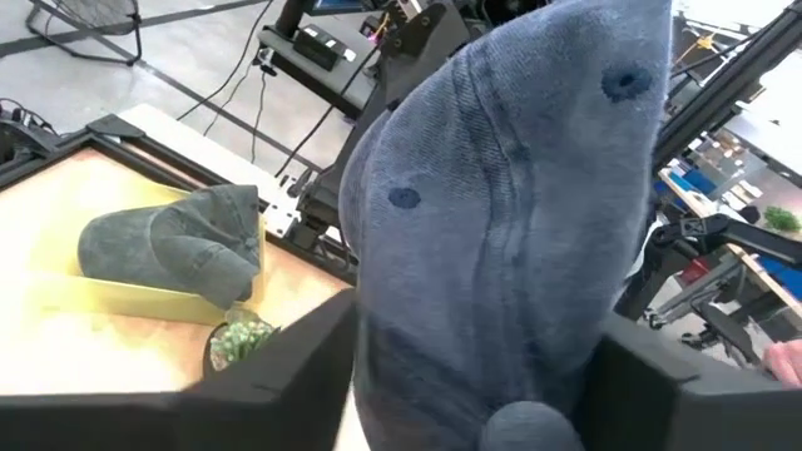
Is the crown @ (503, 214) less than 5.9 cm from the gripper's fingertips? yes
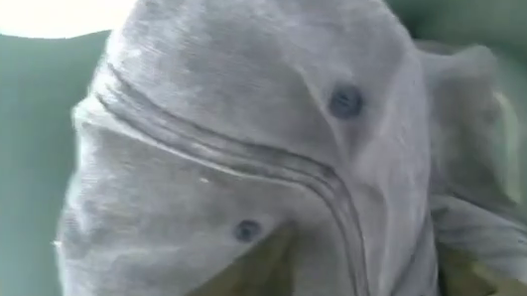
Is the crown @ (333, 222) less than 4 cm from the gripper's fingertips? yes
